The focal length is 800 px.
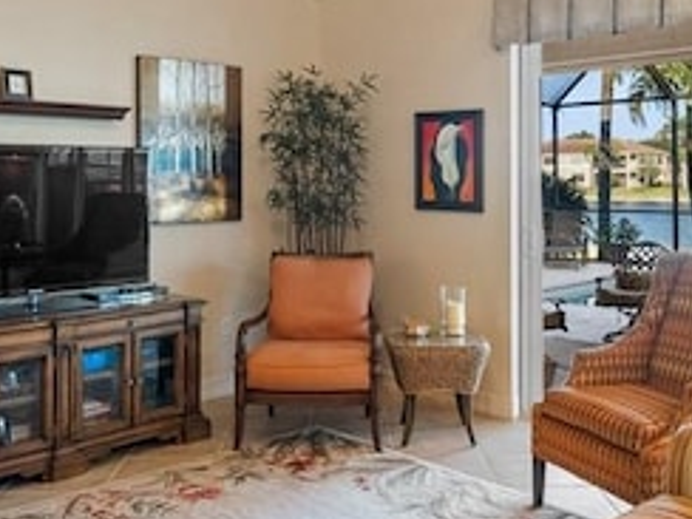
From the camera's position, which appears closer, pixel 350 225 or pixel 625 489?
pixel 625 489

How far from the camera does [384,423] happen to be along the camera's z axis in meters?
4.46

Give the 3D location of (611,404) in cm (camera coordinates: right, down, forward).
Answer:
(97, 52, 296)

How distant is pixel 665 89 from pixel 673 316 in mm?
1406

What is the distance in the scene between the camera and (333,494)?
11.4 feet

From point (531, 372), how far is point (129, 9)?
3.07m

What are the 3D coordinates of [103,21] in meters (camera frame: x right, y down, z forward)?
(-1.34, -1.32, 4.32)

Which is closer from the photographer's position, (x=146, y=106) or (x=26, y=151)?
(x=26, y=151)

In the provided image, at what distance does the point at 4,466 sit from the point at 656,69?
12.1ft

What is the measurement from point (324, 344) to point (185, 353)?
2.35ft

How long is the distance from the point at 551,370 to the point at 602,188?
109cm

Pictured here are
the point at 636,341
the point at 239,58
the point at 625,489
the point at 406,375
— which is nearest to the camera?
the point at 625,489

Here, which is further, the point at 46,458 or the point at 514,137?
the point at 514,137

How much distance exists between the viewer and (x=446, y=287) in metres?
4.73

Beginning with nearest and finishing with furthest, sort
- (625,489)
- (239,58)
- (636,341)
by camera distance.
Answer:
(625,489)
(636,341)
(239,58)

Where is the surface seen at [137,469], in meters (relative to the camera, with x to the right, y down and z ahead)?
(-0.96, 0.96, 3.82)

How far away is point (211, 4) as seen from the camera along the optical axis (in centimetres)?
480

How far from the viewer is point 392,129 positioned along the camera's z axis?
503 cm

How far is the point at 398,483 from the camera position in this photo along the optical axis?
358 centimetres

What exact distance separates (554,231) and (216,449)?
222 cm

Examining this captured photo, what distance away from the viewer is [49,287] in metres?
3.87

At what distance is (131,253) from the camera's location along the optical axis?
4135mm

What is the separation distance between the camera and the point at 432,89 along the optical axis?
478 centimetres
